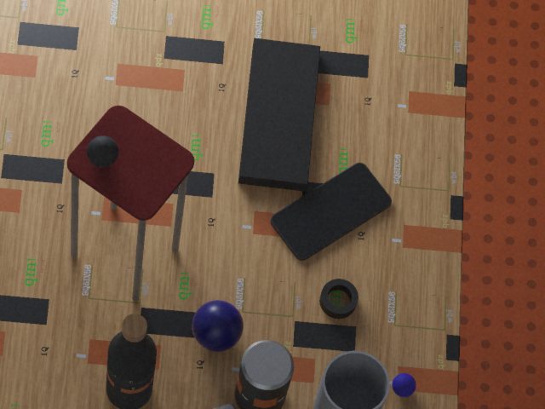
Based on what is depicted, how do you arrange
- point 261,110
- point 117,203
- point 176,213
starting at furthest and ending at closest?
point 261,110
point 176,213
point 117,203

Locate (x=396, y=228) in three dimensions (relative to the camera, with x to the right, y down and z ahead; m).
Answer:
(0.167, 0.033, 2.919)

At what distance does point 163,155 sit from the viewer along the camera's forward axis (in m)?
2.615

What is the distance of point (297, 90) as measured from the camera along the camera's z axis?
2.962 m

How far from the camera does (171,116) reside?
9.700 ft

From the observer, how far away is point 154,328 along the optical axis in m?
2.831

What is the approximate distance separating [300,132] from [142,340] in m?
0.466

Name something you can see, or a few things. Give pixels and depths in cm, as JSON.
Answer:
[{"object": "ball", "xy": [404, 385], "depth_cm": 279.8}]

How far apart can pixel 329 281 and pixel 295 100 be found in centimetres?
26.6

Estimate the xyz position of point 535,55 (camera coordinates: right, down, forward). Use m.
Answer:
(0.474, -0.268, 3.918)

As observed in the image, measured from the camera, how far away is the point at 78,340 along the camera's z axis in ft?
9.235

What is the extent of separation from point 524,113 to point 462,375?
0.513 metres

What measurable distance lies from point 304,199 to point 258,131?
0.112 metres

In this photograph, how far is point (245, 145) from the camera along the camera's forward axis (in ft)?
9.586

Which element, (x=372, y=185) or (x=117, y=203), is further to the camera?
(x=372, y=185)

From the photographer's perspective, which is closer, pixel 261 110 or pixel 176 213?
pixel 176 213

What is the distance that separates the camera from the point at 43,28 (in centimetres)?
299.3

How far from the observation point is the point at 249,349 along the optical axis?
106.33 inches
